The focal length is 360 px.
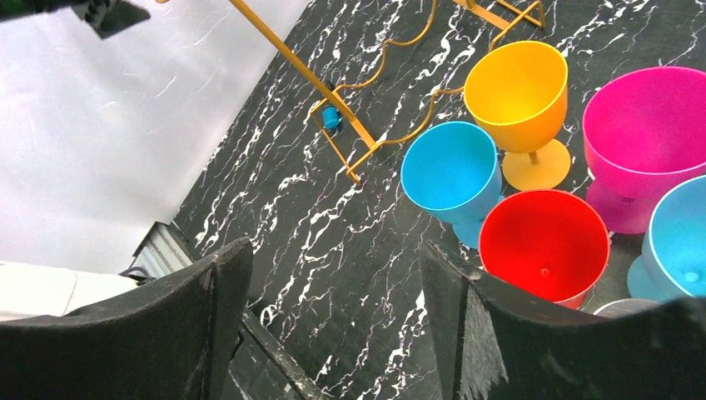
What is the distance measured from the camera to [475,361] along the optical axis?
0.282 feet

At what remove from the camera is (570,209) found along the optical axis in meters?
0.265

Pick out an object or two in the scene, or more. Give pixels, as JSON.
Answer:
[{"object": "rack", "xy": [354, 137]}]

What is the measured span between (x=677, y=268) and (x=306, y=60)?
66.8cm

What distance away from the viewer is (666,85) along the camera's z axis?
0.846 feet

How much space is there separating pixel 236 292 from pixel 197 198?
2.308 ft

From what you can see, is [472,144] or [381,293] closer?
[472,144]

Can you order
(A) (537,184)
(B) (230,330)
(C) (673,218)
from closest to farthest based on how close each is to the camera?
(B) (230,330) < (C) (673,218) < (A) (537,184)

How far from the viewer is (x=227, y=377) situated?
1.841 ft

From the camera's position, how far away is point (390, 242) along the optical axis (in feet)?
1.640

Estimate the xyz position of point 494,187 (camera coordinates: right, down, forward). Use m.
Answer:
(0.118, -0.013, 0.303)

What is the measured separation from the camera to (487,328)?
79mm

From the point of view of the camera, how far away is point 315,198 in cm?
59.7

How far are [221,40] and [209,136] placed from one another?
0.203 metres

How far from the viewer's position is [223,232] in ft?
2.256

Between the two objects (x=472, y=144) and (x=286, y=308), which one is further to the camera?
(x=286, y=308)

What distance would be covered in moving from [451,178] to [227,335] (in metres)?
0.310

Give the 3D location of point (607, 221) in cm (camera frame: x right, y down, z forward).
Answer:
(26.7, 1.8, 37.7)
